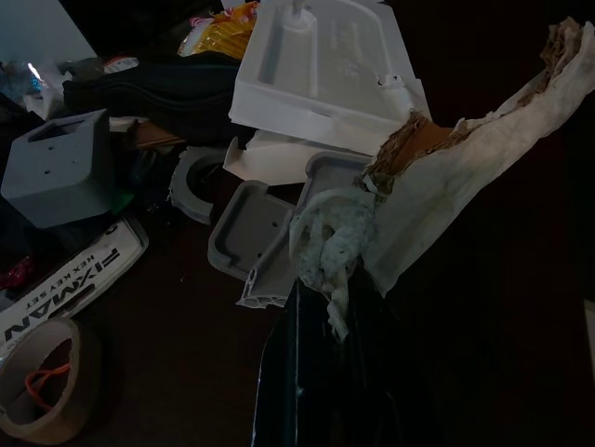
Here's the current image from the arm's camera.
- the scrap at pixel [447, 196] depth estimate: 109 millimeters
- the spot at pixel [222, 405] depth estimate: 157 millimeters
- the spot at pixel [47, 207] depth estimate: 206 millimeters
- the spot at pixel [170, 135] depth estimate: 266 millimeters
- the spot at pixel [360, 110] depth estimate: 186 millimeters
